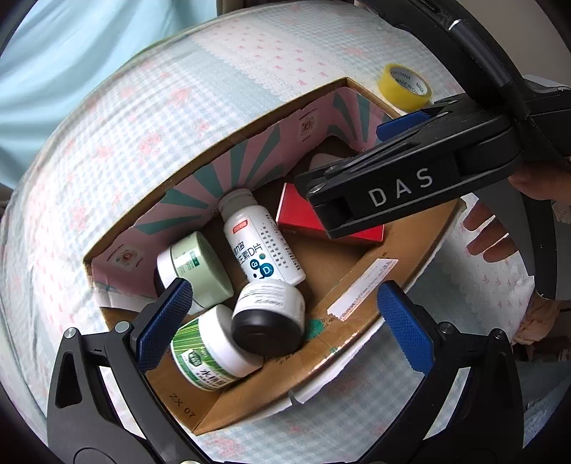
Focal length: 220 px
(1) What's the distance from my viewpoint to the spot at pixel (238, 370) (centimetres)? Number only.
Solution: 14.3
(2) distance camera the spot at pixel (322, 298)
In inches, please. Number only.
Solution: 8.6
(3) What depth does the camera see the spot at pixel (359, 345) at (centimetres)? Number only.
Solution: 12.0
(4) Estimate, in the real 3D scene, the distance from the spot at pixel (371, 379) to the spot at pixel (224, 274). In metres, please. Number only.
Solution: 0.204
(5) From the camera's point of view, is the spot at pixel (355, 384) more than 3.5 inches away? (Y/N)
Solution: Y.
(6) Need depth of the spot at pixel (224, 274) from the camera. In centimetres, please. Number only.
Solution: 20.2
